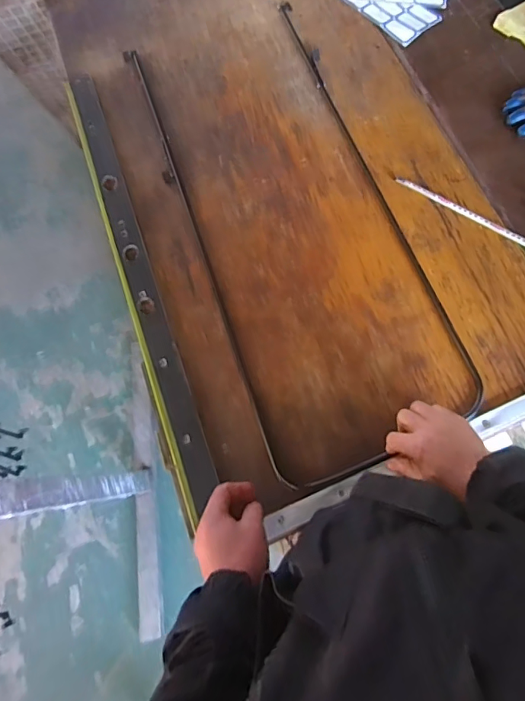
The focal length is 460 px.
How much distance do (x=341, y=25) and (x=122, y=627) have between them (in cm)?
160.6

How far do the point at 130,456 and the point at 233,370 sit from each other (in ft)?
2.83

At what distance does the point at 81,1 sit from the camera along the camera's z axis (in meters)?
0.92

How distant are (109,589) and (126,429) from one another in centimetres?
41.3

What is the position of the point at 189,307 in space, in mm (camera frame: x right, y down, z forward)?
(-117, -79, 769)

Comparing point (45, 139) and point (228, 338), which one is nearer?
point (228, 338)

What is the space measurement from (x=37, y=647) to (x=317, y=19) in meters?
1.71

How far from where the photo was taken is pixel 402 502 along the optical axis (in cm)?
43.9

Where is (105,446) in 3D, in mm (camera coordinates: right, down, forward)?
(-459, 260, 1506)

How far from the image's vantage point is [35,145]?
173.1 cm

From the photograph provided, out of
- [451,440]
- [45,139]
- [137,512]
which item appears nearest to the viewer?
[451,440]

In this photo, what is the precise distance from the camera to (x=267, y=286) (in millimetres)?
759

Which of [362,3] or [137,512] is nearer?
[362,3]

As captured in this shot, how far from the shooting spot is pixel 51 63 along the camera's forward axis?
1135 millimetres

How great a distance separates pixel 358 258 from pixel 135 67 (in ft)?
1.99

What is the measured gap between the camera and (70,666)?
142.6 centimetres

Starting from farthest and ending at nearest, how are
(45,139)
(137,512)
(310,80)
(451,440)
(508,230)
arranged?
1. (45,139)
2. (137,512)
3. (310,80)
4. (508,230)
5. (451,440)

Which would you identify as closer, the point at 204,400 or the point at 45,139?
the point at 204,400

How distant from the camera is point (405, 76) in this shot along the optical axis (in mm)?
798

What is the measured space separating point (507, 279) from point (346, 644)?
61.2cm

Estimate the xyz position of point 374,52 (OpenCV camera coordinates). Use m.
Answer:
(0.229, -0.611, 0.818)

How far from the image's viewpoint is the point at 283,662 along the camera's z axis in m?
0.34

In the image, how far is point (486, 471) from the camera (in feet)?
1.77
